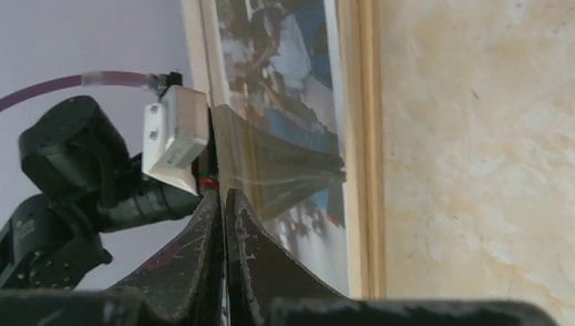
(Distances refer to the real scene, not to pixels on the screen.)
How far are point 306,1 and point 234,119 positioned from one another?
135mm

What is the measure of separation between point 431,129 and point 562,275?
0.11 m

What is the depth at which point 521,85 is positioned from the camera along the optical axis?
0.26m

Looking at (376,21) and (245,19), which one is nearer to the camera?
(376,21)

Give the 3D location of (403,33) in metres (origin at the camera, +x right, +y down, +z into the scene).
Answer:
(0.078, -0.088, 0.329)

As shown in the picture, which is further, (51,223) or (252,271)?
(51,223)

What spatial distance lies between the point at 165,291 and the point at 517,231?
0.854 feet

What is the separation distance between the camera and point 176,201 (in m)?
0.37

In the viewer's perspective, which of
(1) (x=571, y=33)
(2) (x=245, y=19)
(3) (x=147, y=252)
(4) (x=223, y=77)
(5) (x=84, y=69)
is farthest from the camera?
(3) (x=147, y=252)

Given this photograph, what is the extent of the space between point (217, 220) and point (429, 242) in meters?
0.27

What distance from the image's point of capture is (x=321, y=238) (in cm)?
49.4

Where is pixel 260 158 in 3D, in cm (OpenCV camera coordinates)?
(-2.2, -0.4, 37.5)

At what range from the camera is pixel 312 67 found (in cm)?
43.1

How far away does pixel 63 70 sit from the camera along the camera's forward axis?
0.75 meters

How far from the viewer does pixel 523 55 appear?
25.6cm

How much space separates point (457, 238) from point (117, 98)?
0.64 meters

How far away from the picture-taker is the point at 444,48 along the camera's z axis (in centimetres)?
30.0

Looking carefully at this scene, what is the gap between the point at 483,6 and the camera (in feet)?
0.88

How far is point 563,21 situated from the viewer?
9.21 inches

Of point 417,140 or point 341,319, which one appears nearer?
point 341,319

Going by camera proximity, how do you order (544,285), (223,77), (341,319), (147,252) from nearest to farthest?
(341,319) → (544,285) → (223,77) → (147,252)

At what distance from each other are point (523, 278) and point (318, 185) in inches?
6.38

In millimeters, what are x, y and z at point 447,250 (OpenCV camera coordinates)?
(107, 59, 343)
